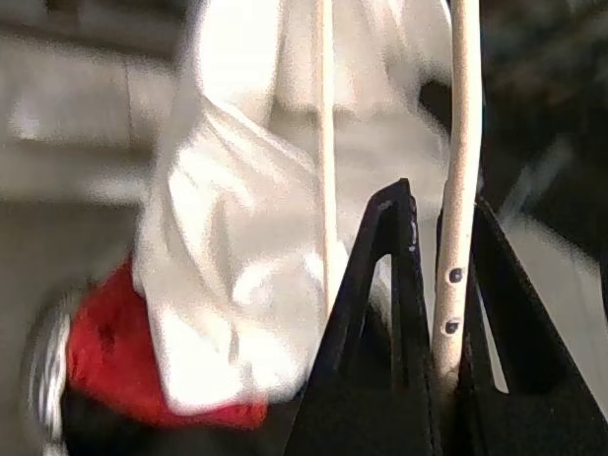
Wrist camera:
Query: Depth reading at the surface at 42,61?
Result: 62.4 cm
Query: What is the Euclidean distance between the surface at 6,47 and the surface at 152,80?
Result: 13.6 cm
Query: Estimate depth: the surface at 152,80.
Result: 68.4 cm
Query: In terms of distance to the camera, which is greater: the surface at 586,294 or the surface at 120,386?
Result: the surface at 586,294
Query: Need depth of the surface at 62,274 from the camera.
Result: 87.0 cm
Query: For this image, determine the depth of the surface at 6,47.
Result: 60.7 cm
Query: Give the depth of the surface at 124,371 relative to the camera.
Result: 54.1 cm
